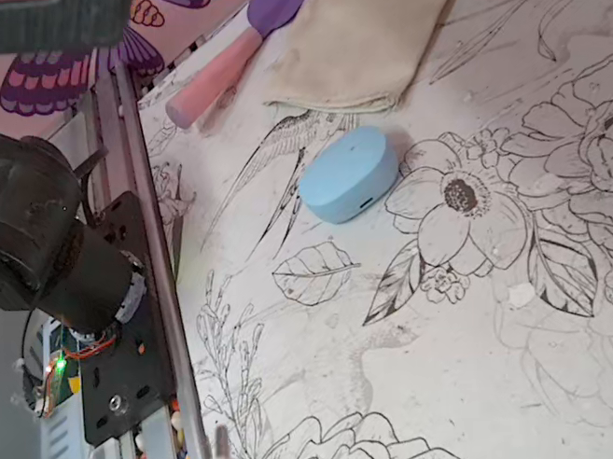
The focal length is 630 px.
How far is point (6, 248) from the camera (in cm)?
36.4
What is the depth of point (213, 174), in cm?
48.5
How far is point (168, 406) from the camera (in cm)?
39.4
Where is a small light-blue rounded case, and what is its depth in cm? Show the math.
Position in the image: (351, 174)
Opposite edges: (308, 207), (390, 144)
Apparent size = √((390 − 308)² + (207 − 144)²) = 103 px
Real size ≈ 5.6 cm
Depth = focal length × real size ÷ apparent size = 630 × 5.6 ÷ 103 = 34.3 cm
